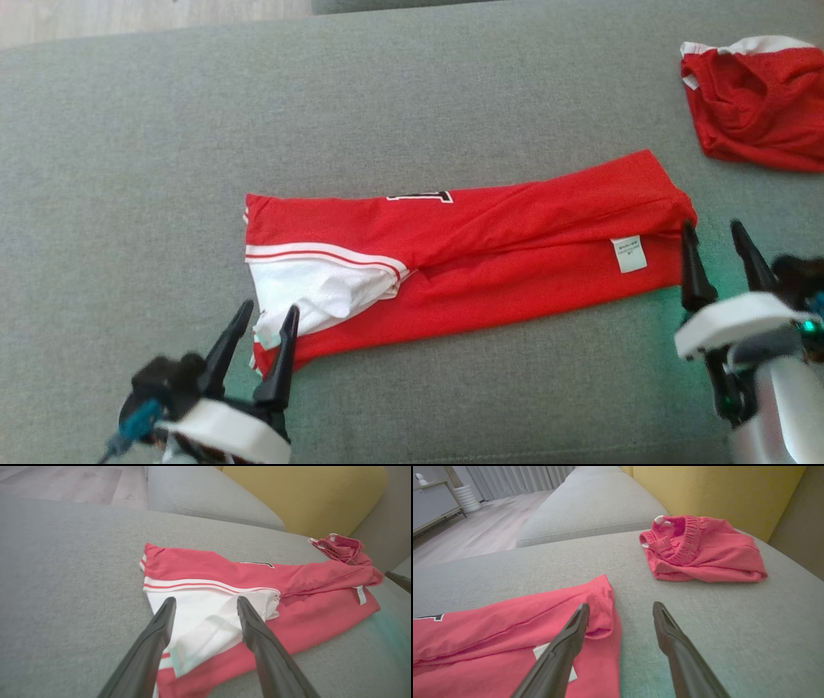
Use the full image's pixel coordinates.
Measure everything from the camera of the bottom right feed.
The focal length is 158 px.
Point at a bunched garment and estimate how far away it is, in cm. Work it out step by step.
Pixel: (701, 549)
Edge pixels: (702, 580), (704, 516)
Apparent span = √((704 − 702)² + (580 − 516)²) = 64 px
True span ≈ 8.0 cm
Depth = focal length × true span ÷ apparent span = 158 × 8.0 ÷ 64 = 19.8 cm
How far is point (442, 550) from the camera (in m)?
1.416
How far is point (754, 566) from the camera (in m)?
0.195
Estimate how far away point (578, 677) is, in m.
0.123
